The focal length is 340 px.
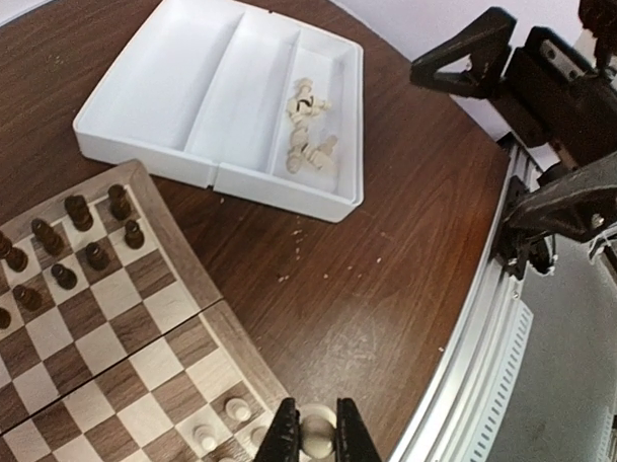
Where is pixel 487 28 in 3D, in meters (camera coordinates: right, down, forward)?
(0.101, -0.115, 0.152)

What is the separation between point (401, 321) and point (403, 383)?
63mm

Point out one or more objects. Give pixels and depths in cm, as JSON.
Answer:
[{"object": "metal rail", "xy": [487, 338], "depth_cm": 36.1}]

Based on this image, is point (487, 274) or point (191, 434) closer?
point (191, 434)

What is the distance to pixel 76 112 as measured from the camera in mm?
283

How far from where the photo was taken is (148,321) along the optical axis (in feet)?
0.727

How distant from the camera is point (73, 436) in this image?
6.58 inches

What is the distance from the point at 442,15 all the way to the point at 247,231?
1.759 feet

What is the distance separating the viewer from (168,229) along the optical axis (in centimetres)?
25.4

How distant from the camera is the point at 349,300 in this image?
1.039 ft

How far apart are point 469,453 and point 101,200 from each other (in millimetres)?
439

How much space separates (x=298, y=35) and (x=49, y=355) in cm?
45.5

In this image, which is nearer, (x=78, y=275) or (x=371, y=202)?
(x=78, y=275)

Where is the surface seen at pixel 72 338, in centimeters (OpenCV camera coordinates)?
(-16.8, 7.5, 19.4)

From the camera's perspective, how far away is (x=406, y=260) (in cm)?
36.0

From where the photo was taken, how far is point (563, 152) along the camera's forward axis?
166mm

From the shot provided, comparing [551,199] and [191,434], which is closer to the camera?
[551,199]

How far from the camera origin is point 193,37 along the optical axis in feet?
1.224
